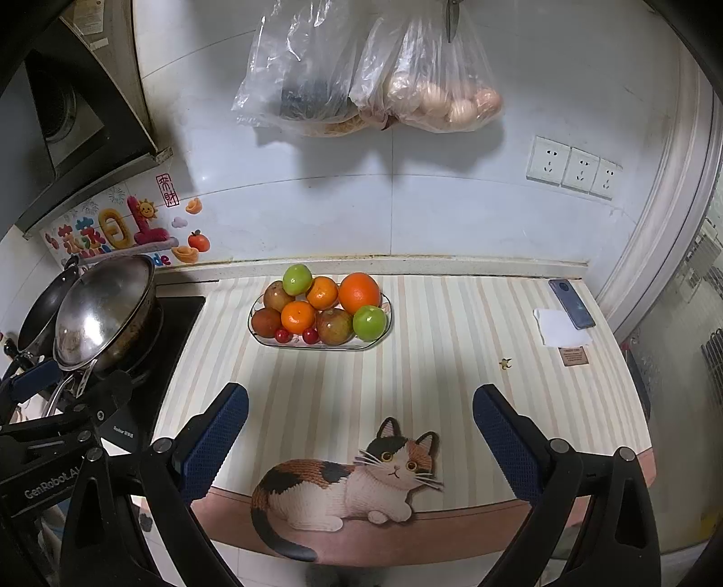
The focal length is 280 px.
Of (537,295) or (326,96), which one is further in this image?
(537,295)

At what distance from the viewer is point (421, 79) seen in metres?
0.261

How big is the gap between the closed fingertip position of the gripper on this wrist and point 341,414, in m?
0.317

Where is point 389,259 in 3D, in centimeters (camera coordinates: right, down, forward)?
(6.5, -10.2, 59.5)

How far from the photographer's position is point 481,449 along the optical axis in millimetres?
359

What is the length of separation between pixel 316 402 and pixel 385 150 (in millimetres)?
438

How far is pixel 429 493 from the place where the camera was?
0.323 meters

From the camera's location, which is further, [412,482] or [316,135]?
[316,135]

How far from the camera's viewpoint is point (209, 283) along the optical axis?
64.0cm

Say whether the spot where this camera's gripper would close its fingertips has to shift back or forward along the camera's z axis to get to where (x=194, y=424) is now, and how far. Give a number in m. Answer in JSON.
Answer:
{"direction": "back", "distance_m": 0.049}

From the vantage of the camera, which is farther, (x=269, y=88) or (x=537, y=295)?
(x=537, y=295)

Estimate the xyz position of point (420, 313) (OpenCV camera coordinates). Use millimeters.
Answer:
(121, 13, 545)

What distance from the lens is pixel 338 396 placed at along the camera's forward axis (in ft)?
1.435

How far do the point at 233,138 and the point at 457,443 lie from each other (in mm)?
631

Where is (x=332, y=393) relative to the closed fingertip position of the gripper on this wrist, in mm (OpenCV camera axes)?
(-46, 105, 311)

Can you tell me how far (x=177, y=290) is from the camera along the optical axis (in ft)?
2.072

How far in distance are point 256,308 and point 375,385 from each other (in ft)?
0.931

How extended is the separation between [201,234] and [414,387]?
557 mm

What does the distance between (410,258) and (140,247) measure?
2.315ft

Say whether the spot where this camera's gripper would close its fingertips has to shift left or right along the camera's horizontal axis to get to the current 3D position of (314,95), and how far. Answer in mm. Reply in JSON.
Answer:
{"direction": "left", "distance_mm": 55}

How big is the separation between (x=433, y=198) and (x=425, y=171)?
59mm

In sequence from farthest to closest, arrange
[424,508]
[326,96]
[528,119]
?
[528,119]
[424,508]
[326,96]

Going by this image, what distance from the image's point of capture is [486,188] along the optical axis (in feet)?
1.514

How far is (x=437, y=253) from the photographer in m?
0.592

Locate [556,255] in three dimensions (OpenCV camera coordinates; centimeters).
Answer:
(49.4, -12.8, 56.4)

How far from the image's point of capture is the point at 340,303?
1.688 ft

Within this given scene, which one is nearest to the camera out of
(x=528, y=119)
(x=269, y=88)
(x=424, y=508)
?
(x=269, y=88)
